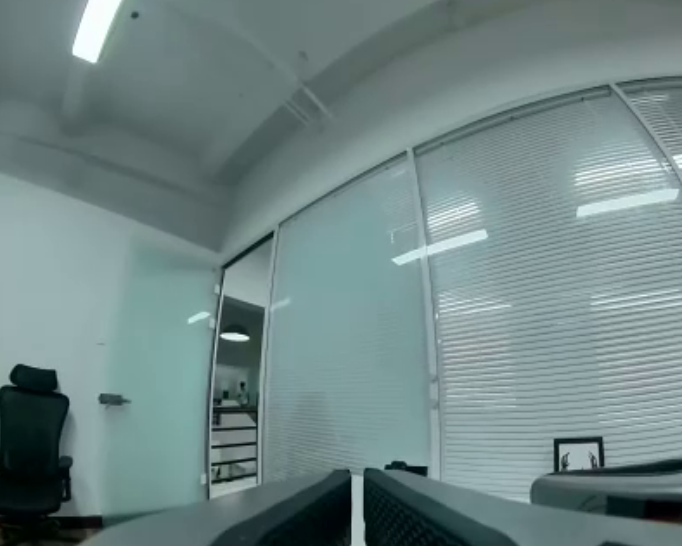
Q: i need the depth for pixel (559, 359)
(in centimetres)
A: 65.6 cm
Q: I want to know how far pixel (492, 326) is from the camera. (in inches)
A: 33.3 in
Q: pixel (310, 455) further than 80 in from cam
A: no
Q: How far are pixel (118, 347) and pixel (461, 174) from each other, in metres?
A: 2.589 m
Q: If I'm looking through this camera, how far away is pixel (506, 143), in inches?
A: 42.1 in
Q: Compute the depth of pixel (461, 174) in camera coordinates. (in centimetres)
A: 116.7 cm
